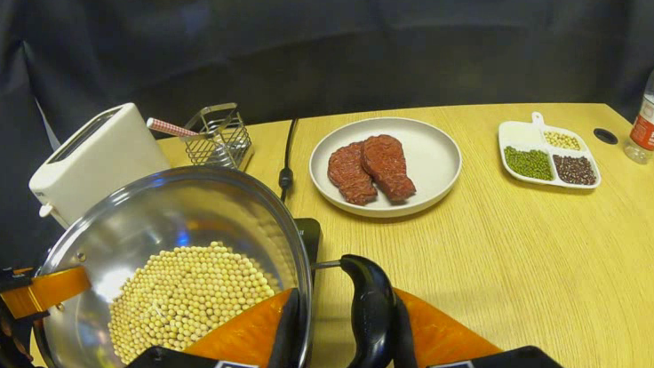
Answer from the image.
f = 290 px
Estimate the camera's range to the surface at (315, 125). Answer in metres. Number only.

0.520

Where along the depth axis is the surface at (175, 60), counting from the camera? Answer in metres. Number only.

0.497

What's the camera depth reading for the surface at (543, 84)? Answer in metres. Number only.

0.449

